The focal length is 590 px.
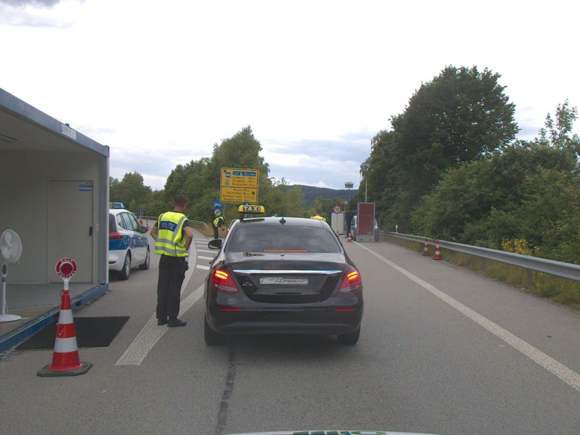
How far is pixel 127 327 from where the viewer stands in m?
8.11

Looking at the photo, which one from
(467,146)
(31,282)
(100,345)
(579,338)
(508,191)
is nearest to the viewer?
(100,345)

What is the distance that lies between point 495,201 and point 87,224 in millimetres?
16947

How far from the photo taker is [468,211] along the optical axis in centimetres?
2380

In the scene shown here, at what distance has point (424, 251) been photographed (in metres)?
26.2

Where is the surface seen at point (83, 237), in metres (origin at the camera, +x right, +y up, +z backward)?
(-4.17, -0.39, -11.98)

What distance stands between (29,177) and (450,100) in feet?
118

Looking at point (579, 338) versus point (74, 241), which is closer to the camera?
point (579, 338)

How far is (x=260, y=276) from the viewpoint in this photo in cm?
611

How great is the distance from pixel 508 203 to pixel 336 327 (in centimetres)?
1858

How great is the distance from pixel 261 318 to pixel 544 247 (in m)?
14.3

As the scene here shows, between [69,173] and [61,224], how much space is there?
0.99 metres

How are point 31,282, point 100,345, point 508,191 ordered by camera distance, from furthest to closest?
point 508,191 > point 31,282 > point 100,345

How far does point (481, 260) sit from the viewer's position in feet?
60.2

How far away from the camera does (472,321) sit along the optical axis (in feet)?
28.6

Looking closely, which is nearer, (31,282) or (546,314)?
(546,314)

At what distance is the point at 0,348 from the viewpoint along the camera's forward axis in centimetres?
644

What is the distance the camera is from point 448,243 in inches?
902

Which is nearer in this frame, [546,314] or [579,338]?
[579,338]

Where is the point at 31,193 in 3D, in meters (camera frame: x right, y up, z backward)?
(-5.15, 0.46, -11.83)

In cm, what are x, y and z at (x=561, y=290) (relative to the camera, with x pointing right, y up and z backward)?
(548, -140, -1164)

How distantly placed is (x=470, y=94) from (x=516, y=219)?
23159 millimetres

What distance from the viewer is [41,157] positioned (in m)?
11.8
